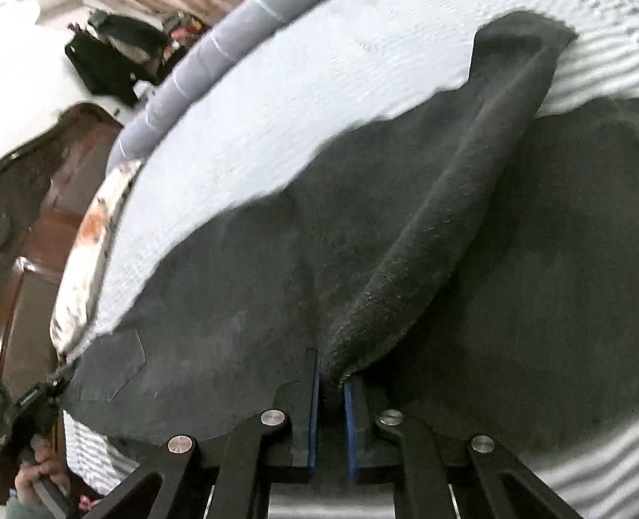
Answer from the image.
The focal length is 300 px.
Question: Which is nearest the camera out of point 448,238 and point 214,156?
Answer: point 448,238

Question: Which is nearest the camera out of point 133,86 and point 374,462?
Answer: point 374,462

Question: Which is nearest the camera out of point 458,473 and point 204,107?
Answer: point 458,473

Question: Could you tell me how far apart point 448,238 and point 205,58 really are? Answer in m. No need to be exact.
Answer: roughly 0.98 m

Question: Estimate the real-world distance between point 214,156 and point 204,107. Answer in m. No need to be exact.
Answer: roughly 0.40 m

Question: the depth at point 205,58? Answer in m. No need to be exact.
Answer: roughly 0.74 m

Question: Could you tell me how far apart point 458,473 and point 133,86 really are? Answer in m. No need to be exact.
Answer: roughly 2.53 m

